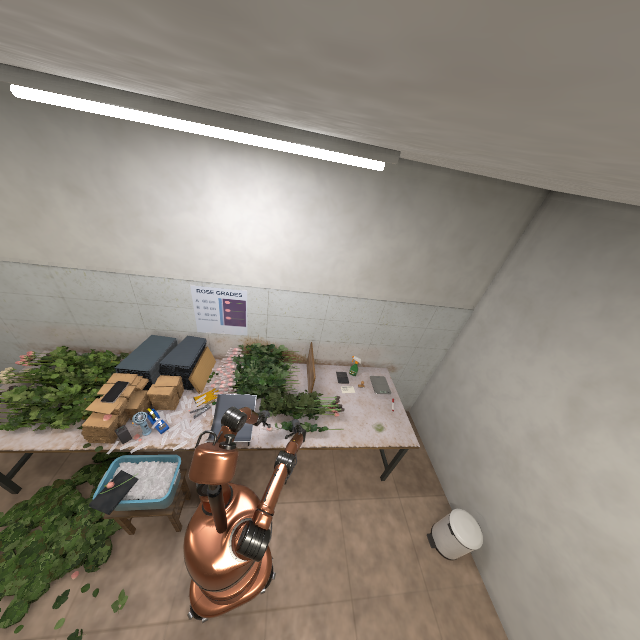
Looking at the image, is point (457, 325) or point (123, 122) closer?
point (123, 122)

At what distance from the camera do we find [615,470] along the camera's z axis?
1244 mm

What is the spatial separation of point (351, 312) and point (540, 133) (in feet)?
6.255

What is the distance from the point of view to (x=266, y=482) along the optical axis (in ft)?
7.277

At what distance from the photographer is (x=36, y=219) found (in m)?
1.487

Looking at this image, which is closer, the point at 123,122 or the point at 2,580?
the point at 123,122

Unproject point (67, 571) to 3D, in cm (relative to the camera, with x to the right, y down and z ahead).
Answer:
(-167.0, 166.4, 158.7)

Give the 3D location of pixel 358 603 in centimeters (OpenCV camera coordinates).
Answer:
(27.5, 202.1, 171.1)

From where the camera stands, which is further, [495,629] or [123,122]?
[495,629]

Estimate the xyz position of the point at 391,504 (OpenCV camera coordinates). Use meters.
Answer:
(0.669, 1.726, 2.245)

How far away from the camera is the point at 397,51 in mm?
117

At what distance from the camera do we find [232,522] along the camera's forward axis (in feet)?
3.829

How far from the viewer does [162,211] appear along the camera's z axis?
1.524 metres

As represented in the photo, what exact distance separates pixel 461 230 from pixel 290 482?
2.601 meters

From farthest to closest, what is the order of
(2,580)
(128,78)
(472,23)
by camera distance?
(2,580), (128,78), (472,23)

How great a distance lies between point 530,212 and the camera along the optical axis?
1746 mm

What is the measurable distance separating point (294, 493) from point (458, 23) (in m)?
2.707

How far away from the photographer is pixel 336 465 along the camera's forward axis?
8.014 ft

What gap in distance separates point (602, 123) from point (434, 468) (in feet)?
10.331

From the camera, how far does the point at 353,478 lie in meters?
2.371

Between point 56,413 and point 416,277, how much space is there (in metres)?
2.729

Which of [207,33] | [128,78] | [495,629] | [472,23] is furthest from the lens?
[495,629]

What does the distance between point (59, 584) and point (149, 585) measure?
0.551 m
